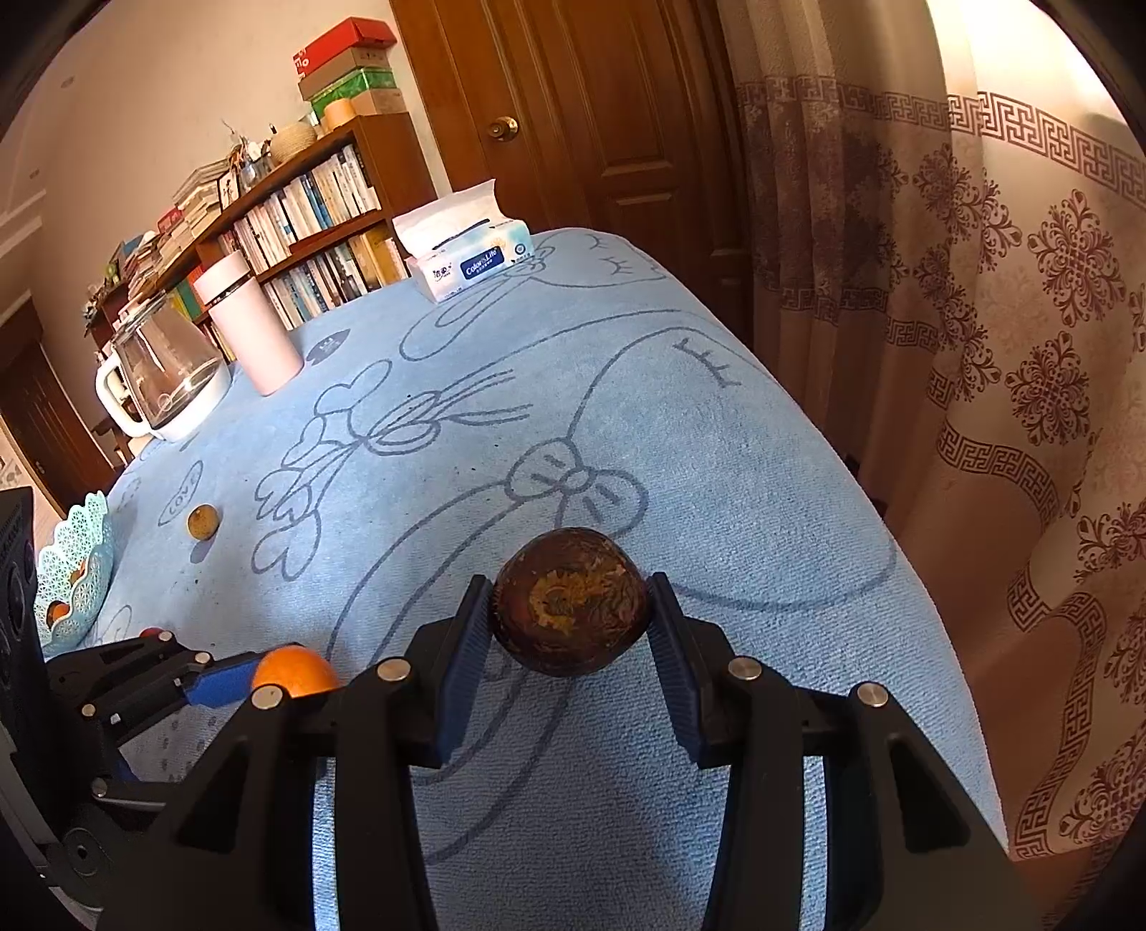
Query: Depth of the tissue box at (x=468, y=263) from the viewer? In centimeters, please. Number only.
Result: 41.6
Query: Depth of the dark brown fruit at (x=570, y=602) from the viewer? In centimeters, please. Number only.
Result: 10.3
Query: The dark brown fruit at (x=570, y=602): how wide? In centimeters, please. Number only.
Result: 3.9
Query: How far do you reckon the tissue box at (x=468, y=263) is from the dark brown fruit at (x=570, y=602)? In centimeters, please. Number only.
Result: 41.3
